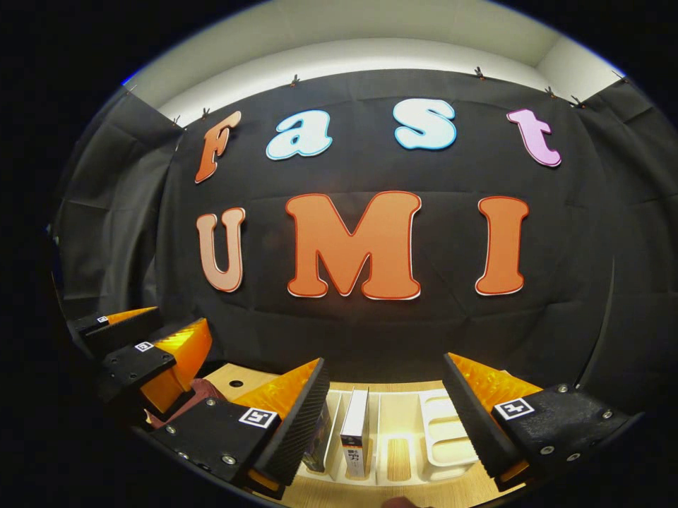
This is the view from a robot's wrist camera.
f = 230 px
<question>Am I right that the spot at (231, 371) is closer to the camera than the spot at (353, 163), or not? (yes/no)</question>
<answer>No</answer>
<question>What is the distance between the camera and the spot at (558, 312), in mm? No need to be exact.</question>
<answer>Around 449 millimeters</answer>
<question>Say the depth of the spot at (467, 151). Measure in mm. No need to be exact.</question>
<answer>Around 487 millimeters</answer>
<question>Does the spot at (386, 225) fall at a range of less than 1100 millimeters from the camera? (yes/no)</question>
<answer>Yes</answer>
